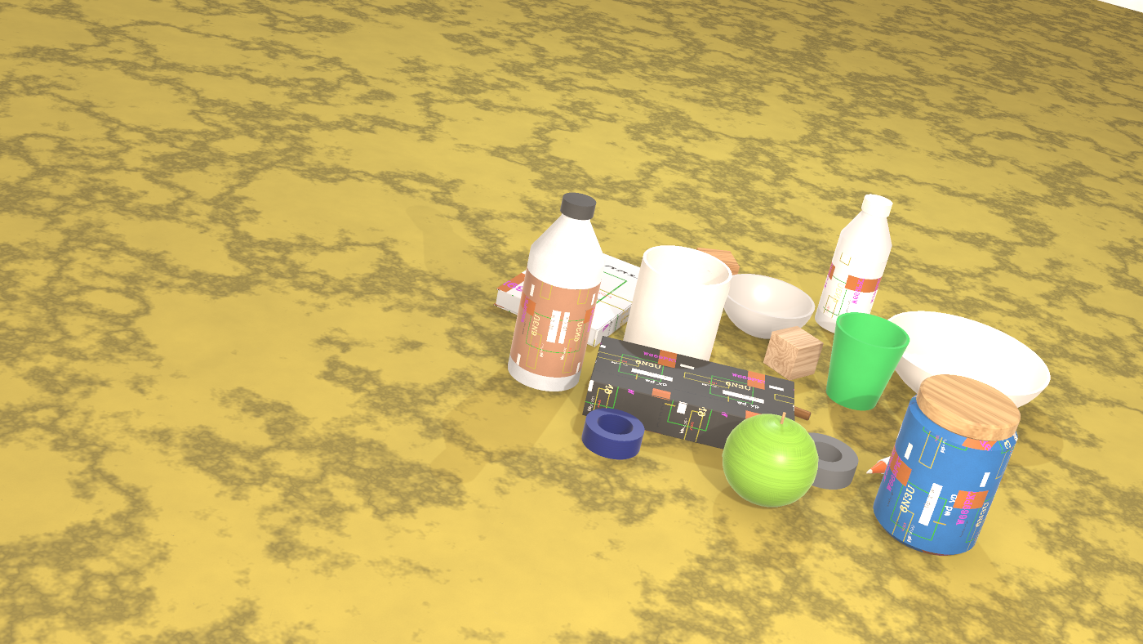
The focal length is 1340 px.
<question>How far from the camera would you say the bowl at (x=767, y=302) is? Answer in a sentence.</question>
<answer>It's roughly 1.46 meters from the lens.</answer>
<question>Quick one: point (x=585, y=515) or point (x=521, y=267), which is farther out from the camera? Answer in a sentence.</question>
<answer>The more distant is point (x=521, y=267).</answer>
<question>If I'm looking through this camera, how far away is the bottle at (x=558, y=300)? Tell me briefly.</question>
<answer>Close to 1.19 meters.</answer>
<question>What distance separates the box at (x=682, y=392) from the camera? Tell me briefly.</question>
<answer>1.20 meters, roughly.</answer>
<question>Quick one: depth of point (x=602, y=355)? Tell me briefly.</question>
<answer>Around 1.23 meters.</answer>
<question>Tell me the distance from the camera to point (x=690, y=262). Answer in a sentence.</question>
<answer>It's 1.34 meters away.</answer>
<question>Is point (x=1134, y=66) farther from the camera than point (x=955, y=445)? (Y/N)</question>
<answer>Y</answer>
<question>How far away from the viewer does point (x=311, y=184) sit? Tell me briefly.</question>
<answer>Estimated at 1.55 meters.</answer>
